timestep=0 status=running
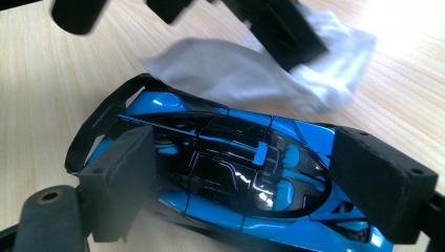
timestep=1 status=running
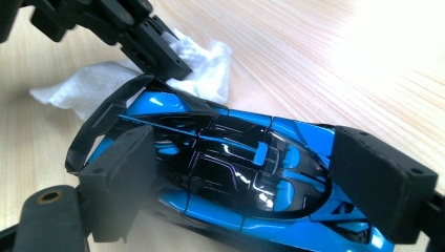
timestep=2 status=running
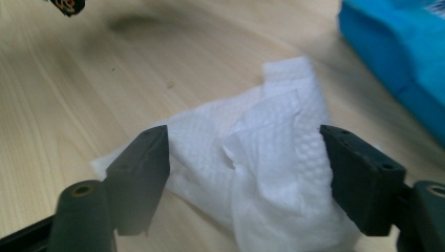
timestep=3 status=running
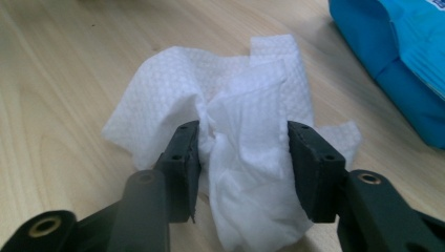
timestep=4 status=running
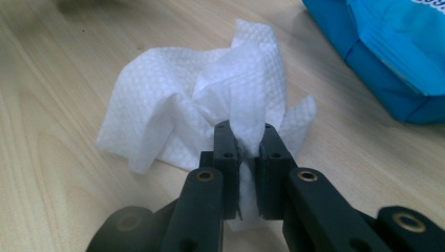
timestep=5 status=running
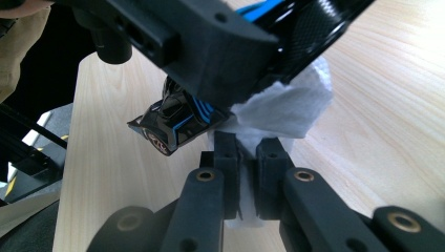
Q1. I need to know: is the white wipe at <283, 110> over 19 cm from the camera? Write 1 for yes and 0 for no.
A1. 0

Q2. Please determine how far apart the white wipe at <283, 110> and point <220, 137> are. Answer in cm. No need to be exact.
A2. Around 3 cm.

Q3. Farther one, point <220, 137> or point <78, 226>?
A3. That would be point <78, 226>.

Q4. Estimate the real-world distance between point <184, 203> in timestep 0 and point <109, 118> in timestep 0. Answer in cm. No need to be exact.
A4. About 6 cm apart.

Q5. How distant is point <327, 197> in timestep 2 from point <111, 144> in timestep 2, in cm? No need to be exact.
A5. Somewhere around 13 cm.

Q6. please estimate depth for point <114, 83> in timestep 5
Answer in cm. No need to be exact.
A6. Estimated at 34 cm.

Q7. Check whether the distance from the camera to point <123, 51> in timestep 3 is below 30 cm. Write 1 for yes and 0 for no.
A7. 1

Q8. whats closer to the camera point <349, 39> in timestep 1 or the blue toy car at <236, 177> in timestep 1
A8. It's the blue toy car at <236, 177> in timestep 1.

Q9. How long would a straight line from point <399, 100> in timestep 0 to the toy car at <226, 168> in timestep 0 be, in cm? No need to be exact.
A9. Somewhere around 14 cm.

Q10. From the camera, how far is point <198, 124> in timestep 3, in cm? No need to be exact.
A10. 9 cm or so.

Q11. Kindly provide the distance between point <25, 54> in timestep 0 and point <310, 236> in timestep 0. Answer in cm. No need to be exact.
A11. Around 29 cm, point to point.

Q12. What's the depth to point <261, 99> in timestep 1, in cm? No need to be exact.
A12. I'd say 17 cm.

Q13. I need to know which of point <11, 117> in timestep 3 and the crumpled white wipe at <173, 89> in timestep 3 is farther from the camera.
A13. Farther: point <11, 117> in timestep 3

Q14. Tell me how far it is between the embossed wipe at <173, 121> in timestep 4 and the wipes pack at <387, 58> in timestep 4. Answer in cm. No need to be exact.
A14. They're about 9 cm apart.

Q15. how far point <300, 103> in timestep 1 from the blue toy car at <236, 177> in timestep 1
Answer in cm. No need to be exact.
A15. approx 9 cm

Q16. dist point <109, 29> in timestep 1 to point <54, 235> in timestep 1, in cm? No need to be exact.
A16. Somewhere around 10 cm.

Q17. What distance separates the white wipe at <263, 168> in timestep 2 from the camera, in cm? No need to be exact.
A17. 8 cm from the camera.

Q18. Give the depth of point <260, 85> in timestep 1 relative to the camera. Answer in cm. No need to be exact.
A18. I'd say 18 cm.

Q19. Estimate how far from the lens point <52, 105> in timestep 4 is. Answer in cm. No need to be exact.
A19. Point <52, 105> in timestep 4 sits about 14 cm away.

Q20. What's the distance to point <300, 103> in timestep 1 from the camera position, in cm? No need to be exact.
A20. Its depth is about 16 cm.

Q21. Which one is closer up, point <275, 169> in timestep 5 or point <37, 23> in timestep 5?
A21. Point <275, 169> in timestep 5 is the nearer one.

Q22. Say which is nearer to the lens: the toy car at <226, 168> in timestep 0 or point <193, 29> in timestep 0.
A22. That's the toy car at <226, 168> in timestep 0.

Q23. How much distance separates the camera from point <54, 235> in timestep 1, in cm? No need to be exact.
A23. It's roughly 4 cm from the lens.

